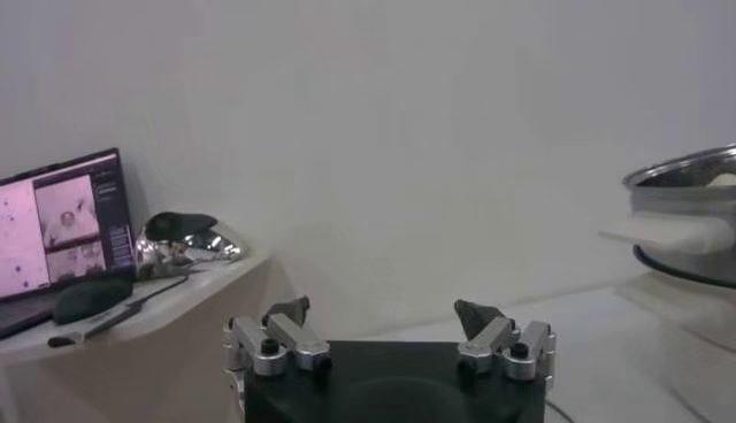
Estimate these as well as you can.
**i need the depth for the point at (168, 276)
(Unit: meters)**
~0.649 meters.

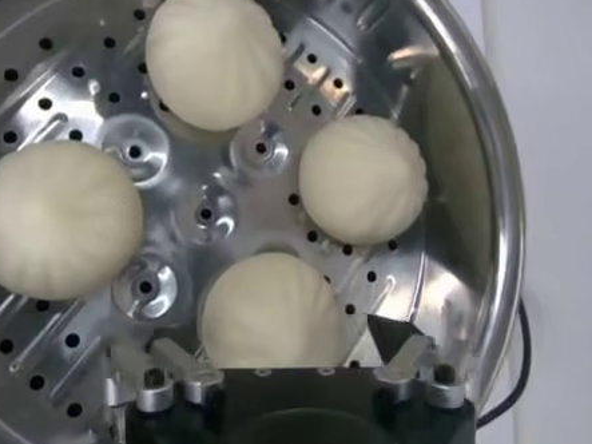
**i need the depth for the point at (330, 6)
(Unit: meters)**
~0.266 meters.

